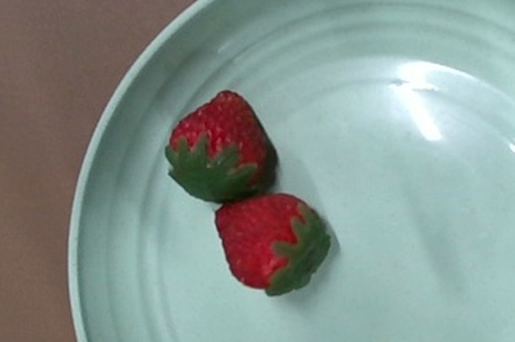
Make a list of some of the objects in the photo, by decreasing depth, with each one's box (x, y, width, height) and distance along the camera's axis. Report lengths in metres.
1. red strawberry: [166, 91, 111, 112]; 0.188 m
2. red strawberry: [216, 193, 115, 103]; 0.183 m

